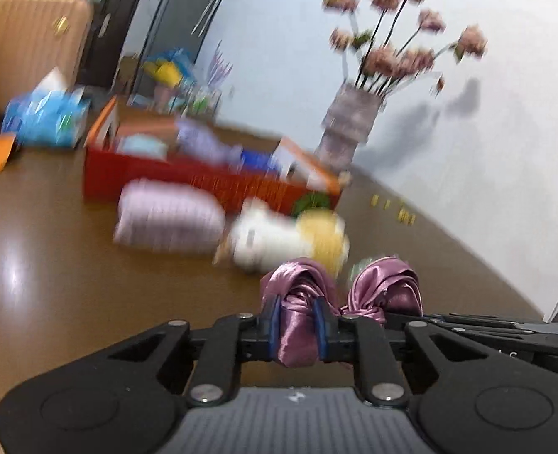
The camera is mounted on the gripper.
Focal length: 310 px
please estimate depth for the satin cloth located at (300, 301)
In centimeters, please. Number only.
15

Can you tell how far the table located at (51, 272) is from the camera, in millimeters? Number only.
200

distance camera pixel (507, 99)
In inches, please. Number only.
24

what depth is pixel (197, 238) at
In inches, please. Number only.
12

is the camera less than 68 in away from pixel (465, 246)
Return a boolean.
True

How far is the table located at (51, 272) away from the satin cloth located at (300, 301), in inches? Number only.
8

